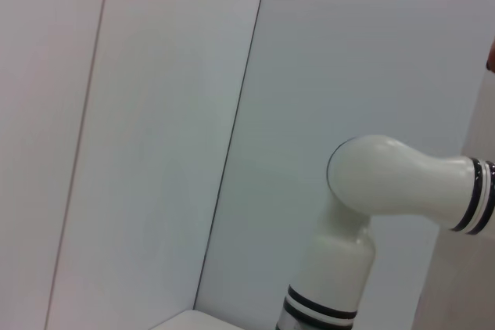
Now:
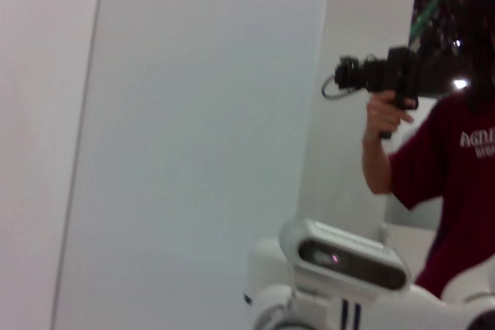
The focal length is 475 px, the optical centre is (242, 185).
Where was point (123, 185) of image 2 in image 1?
[280, 120]
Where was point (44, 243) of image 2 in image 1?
[209, 167]
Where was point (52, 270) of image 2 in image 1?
[213, 193]
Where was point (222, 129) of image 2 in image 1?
[385, 67]
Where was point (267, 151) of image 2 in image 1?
[433, 92]
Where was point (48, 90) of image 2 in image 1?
[221, 24]
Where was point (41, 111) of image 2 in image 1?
[214, 44]
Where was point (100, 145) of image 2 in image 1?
[262, 81]
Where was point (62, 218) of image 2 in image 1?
[225, 147]
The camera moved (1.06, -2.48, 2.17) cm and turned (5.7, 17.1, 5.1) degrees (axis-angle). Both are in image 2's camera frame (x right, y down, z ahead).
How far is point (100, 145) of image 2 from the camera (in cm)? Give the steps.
In image 1: (262, 81)
Lens distortion: small
With the camera's turn undone = (262, 81) rotated by (-5.7, -17.1, -5.1) degrees = (111, 132)
Parallax in y = 132 - 145 = -13 px
Pixels from centre = 132 - 185 = -53 px
Depth = (focal length * move down - pixels from centre * move ahead) / parallax = (475 * (-2.48) - (-53) * 2.17) / (-13) = (-1178 - (-115.01)) / (-13) = -1062.99 / (-13) = 81.8 cm
